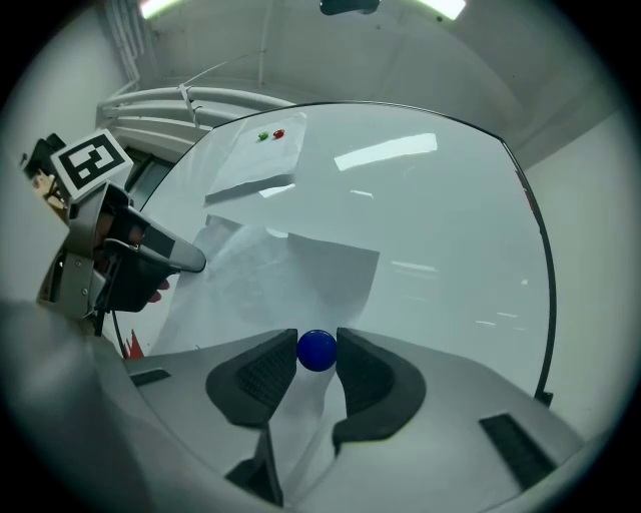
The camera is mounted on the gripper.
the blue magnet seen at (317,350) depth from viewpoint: 9.7 centimeters.
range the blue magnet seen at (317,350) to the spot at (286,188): 21.1 centimeters.
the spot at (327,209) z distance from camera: 18.6 centimeters.
